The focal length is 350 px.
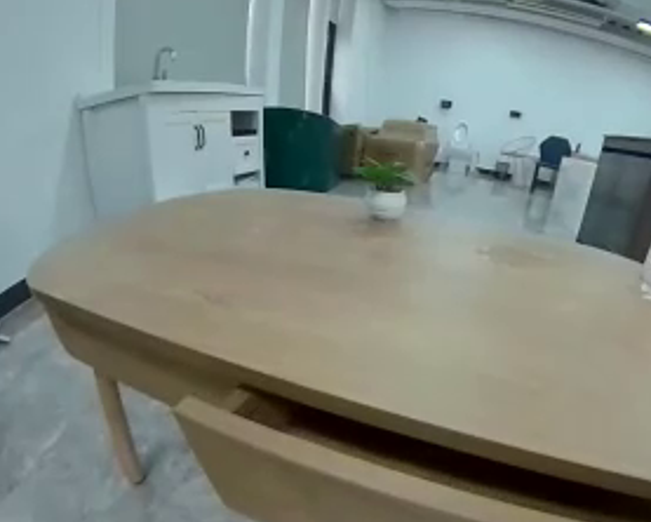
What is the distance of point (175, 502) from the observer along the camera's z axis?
592 mm

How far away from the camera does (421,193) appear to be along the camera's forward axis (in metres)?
3.433

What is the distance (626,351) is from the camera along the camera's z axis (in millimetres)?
213

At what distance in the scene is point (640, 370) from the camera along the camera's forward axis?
7.36 inches

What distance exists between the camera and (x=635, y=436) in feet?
0.430

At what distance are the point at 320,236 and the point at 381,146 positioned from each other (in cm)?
360.5

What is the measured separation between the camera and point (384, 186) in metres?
0.536

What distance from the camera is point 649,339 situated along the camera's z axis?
0.227 m

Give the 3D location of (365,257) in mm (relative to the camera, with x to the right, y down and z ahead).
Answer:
(43, -5, 407)

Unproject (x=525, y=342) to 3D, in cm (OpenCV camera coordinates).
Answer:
(14.8, 5.6, 23.3)

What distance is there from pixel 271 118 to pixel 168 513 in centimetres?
261.3

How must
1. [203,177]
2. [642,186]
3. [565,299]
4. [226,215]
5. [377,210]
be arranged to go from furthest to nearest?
1. [203,177]
2. [642,186]
3. [226,215]
4. [377,210]
5. [565,299]

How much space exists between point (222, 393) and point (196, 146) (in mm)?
1900

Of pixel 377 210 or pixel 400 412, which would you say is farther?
pixel 377 210

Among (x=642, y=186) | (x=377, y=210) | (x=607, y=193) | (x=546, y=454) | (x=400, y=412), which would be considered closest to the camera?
(x=546, y=454)

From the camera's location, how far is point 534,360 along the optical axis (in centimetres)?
21.1

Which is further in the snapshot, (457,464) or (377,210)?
(377,210)

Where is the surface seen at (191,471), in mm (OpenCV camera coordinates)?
(-296, 391, 658)

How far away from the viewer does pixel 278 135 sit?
2.849 metres

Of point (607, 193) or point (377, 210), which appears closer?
point (377, 210)

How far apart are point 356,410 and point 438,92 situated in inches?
188.85

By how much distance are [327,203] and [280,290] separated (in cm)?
37.2

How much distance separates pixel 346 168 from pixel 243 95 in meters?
1.904
